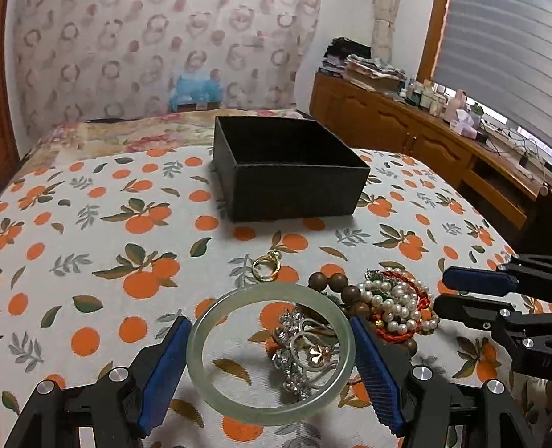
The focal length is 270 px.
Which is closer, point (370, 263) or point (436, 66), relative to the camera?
point (370, 263)

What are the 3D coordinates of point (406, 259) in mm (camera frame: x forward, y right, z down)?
(240, 125, 32)

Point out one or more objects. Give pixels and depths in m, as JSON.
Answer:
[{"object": "orange-print tablecloth", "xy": [93, 258], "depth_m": 0.181}]

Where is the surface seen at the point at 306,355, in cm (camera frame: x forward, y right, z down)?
(15.3, 1.9, 8.0)

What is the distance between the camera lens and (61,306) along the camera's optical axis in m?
0.142

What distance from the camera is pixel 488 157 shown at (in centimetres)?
99.2

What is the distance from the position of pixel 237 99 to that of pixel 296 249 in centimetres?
206.4

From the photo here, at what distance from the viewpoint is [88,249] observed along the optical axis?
0.186m

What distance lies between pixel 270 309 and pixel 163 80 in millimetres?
2075

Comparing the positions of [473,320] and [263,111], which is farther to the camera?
[263,111]

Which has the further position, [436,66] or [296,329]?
[436,66]

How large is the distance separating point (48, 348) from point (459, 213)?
48.5 cm

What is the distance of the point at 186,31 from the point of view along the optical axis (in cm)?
154.1

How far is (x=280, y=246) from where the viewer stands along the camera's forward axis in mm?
226

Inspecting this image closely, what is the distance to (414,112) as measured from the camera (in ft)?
4.467

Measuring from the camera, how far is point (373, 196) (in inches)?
12.61

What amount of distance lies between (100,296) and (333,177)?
210mm

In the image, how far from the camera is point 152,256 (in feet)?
0.637
